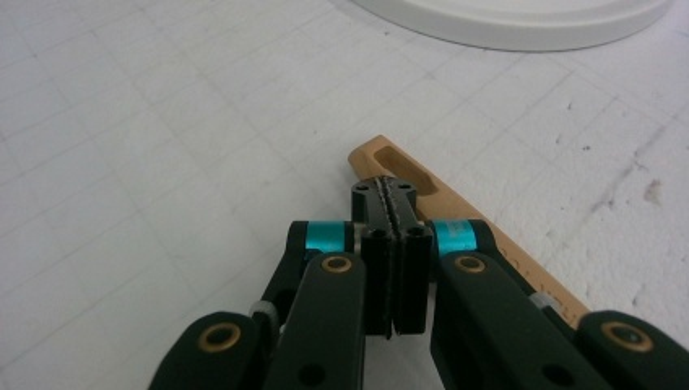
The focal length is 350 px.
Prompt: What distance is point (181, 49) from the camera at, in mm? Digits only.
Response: 150

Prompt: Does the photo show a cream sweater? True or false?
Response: false

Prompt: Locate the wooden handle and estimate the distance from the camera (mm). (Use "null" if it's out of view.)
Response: (407, 174), 102 mm

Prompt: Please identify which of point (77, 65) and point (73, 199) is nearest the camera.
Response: point (73, 199)

